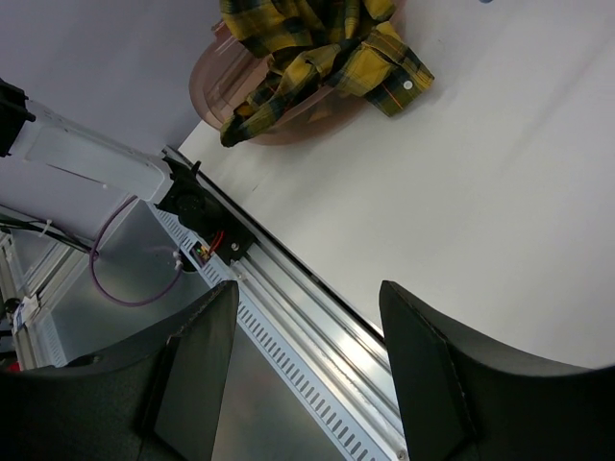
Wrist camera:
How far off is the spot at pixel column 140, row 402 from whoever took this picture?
6.6 cm
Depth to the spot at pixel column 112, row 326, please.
73.5 cm
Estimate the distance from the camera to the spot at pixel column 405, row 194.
54.1 cm
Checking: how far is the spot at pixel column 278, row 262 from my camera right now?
60.3 cm
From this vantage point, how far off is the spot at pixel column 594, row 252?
40.6 cm
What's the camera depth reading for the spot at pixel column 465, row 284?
45.6 cm
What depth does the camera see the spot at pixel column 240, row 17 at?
53.8 cm
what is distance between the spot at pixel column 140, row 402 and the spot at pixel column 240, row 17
58.8 cm
